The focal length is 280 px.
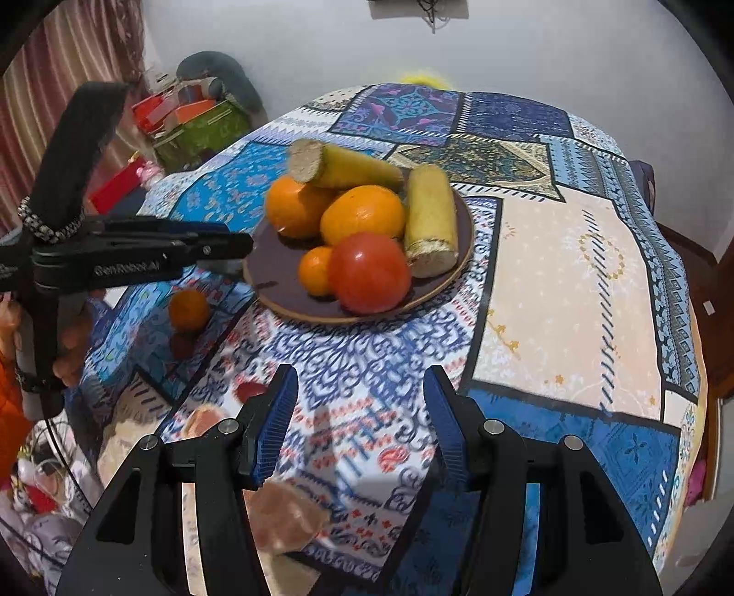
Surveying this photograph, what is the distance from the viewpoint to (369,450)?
140 millimetres

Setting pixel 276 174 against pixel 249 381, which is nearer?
pixel 249 381

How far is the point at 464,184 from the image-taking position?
283 mm

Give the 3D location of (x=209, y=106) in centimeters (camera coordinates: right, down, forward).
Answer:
(-79.5, -105.5, 108.5)

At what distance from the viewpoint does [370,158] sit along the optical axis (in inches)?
8.39

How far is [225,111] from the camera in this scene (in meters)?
1.17

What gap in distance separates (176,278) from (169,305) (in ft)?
0.36

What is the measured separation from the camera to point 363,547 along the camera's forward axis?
10.9cm

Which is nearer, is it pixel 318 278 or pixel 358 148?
pixel 318 278

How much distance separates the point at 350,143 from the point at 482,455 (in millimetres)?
453

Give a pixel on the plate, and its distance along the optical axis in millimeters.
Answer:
(275, 271), 228 millimeters

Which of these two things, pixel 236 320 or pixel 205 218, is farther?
pixel 205 218

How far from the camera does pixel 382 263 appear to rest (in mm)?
154

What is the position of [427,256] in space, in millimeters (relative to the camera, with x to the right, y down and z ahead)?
(42, -29, 170)

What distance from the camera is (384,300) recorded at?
15.8 centimetres

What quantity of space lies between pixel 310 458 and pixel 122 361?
210mm

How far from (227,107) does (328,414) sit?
1.68m

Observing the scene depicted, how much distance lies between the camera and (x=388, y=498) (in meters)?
0.12
